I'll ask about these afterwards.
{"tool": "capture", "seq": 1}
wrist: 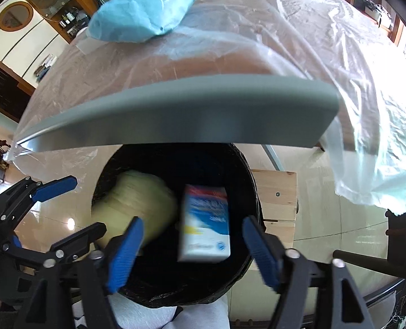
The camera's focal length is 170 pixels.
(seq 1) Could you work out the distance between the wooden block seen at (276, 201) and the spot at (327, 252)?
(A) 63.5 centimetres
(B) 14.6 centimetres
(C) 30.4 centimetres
A
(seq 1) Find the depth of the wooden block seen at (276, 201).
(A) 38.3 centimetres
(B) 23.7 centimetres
A
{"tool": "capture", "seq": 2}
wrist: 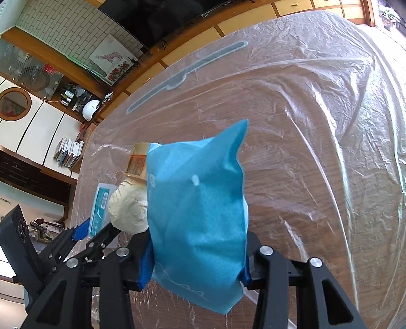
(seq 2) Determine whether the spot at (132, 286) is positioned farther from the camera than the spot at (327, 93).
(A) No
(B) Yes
A
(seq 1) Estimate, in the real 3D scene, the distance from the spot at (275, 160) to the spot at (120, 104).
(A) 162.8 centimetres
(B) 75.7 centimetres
B
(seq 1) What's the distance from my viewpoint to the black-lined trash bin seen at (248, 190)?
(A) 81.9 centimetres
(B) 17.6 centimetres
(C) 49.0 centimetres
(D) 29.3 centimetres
B
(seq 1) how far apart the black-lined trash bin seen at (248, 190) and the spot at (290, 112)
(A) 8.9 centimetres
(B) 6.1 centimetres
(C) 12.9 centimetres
C
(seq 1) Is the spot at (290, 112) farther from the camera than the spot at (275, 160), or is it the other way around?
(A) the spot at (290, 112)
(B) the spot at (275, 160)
B
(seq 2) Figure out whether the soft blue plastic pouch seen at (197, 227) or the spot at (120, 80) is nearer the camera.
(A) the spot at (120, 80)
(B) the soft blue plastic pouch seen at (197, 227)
B
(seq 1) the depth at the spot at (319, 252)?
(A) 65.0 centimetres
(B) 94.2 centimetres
A
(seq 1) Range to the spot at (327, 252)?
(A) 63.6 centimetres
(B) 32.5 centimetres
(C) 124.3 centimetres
A
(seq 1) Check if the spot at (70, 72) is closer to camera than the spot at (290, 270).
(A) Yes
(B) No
B
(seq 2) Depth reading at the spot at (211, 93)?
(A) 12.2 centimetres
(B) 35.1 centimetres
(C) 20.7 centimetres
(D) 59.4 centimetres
C
